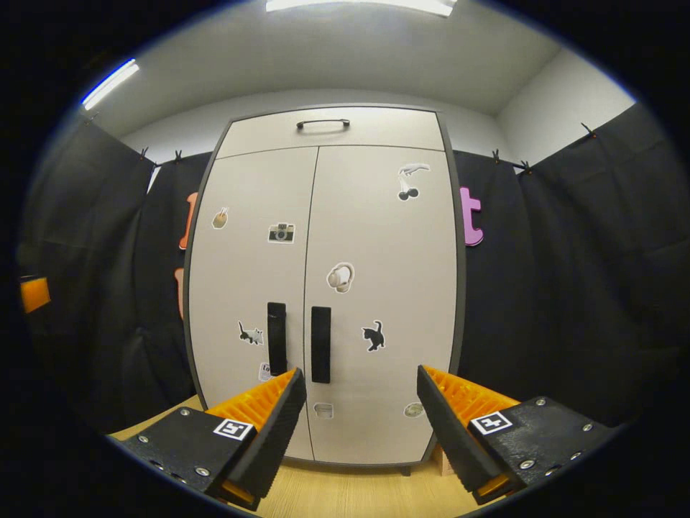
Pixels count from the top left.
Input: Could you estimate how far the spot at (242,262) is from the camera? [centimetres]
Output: About 43.4cm
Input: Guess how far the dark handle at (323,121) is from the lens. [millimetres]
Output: About 463mm
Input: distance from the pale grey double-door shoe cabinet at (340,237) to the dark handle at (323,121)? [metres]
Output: About 0.341m
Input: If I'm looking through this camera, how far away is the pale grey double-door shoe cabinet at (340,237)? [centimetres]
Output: About 40.9cm
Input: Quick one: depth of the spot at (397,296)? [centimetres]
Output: About 37.8cm
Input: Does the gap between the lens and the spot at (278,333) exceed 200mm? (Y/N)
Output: Y
